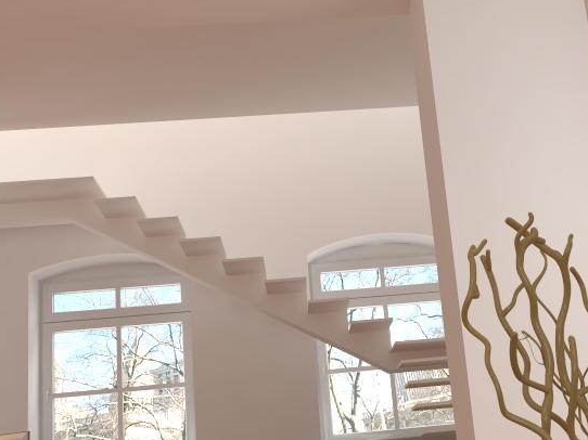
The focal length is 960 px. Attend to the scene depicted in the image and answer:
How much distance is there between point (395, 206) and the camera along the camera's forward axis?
8297 mm

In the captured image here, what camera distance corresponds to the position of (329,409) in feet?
26.8

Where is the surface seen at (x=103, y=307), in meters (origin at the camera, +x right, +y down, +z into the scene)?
(-1.96, 0.91, 10.24)

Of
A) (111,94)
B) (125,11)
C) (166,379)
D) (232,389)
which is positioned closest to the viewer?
(125,11)

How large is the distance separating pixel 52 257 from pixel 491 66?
4.93m

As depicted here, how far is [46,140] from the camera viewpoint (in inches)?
335

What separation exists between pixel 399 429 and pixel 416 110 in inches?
110

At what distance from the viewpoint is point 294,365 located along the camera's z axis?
7.93 meters

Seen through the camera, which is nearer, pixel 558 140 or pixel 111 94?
pixel 558 140

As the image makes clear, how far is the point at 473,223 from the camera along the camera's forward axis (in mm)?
4150

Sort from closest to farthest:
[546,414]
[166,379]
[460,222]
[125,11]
[546,414]
[460,222]
[125,11]
[166,379]

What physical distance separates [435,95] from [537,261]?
2.89 ft

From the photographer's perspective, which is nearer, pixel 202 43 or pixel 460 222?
pixel 460 222

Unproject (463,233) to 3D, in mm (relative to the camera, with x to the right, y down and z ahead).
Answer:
(738, 59, 4137)

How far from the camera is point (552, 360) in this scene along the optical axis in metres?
1.66

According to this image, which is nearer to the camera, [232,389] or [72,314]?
[232,389]

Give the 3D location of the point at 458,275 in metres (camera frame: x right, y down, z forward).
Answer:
(0.71, 0.24, 4.09)

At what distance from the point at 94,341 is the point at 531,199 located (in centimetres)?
684

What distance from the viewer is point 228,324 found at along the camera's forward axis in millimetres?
8038

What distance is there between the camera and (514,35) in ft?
14.4

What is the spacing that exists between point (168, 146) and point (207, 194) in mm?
556

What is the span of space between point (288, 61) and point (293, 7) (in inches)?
59.8

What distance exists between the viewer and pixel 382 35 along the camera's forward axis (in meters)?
6.08
